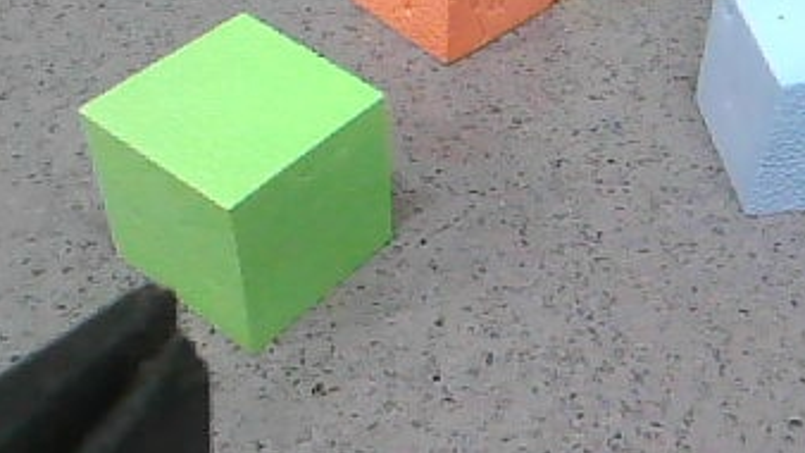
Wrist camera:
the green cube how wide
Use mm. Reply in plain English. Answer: Probably around 89 millimeters.
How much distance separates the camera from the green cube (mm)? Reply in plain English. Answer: Its depth is about 317 millimeters.
